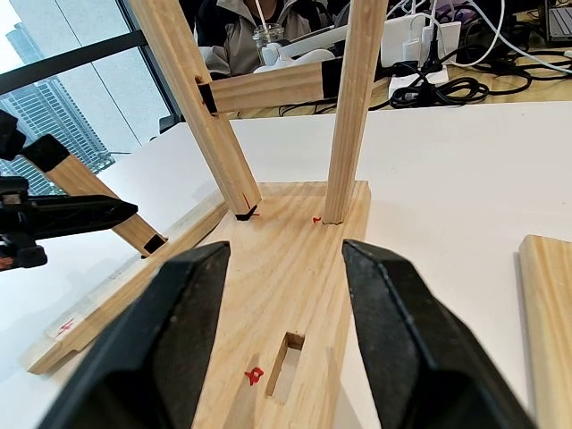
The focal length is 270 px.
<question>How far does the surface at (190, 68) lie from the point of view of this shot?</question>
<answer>0.220 metres or so.</answer>
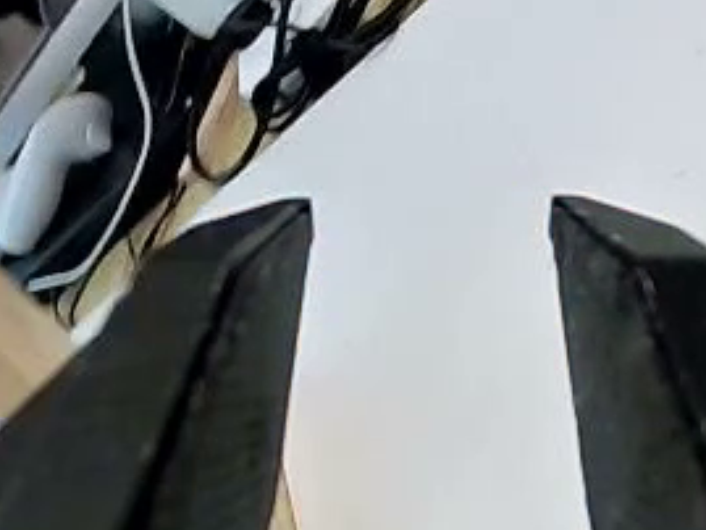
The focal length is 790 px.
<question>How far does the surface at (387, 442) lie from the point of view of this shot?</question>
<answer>0.277 metres or so.</answer>
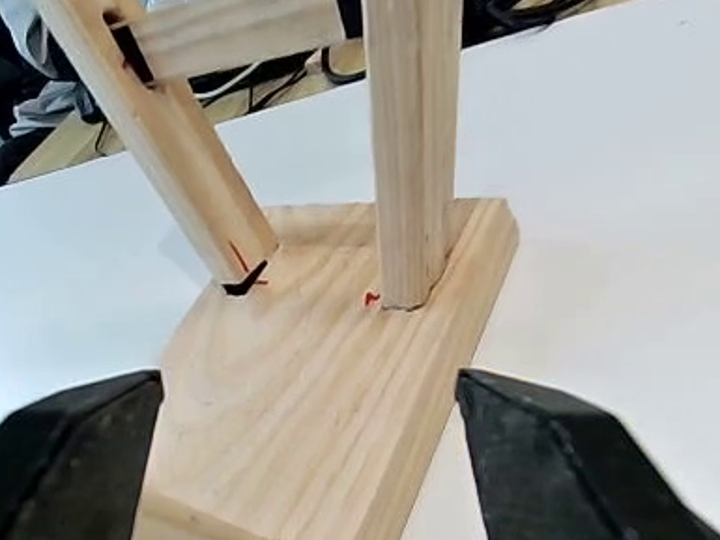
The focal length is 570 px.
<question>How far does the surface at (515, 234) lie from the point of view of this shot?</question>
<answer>0.265 metres or so.</answer>
